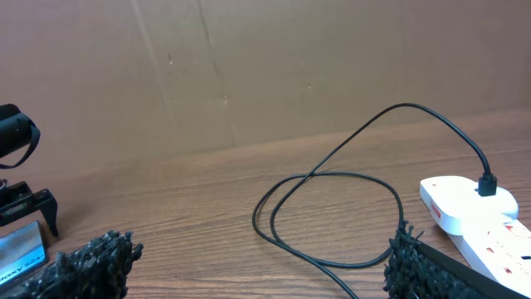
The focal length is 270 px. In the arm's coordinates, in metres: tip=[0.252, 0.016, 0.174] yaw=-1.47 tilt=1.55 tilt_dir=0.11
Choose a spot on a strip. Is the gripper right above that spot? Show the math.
Strip: pixel (465, 212)
Going straight down, the gripper lands: below the picture
Gap right in the picture ≈ 0.176 m
Gap up in the picture ≈ 0.144 m
Picture right, in the arm's axes = (cos(yaw), sin(yaw)) = (cos(-1.47), sin(-1.47)) = (0.101, -0.995)
Picture up, in the arm's axes = (-sin(yaw), cos(yaw)) = (0.995, 0.101)
Move = gap right × picture right + gap up × picture up = 0.176 × (0.101, -0.995) + 0.144 × (0.995, 0.101) = (0.161, -0.161) m
Goal = tip + move = (0.252, 0.016) + (0.161, -0.161) = (0.413, -0.145) m
Distance to move = √(0.161² + (-0.161)²) = 0.228 m
Lined up (within 0.02 m)? 0.228 ≥ 0.02, so no
